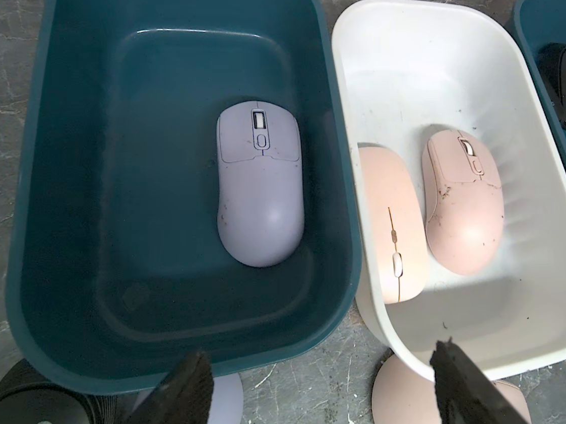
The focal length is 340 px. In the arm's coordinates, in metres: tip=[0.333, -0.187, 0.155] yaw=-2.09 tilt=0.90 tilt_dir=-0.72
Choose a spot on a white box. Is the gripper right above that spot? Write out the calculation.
White box: at (417, 9)
Where the gripper would land: (288, 357)
Gap right in the picture ≈ 0.092 m
Gap up in the picture ≈ 0.228 m
Picture right, in the arm's axes = (cos(yaw), sin(yaw)) = (cos(-2.09), sin(-2.09)) = (-0.496, -0.868)
Picture up, in the arm's axes = (-sin(yaw), cos(yaw)) = (0.868, -0.496)
Move = gap right × picture right + gap up × picture up = 0.092 × (-0.496, -0.868) + 0.228 × (0.868, -0.496) = (0.152, -0.193) m
New position = tip + move = (0.333, -0.187) + (0.152, -0.193) = (0.485, -0.380) m
Distance to move = √(0.152² + (-0.193)²) = 0.246 m
Lined up (within 0.02 m)? 0.246 ≥ 0.02, so no
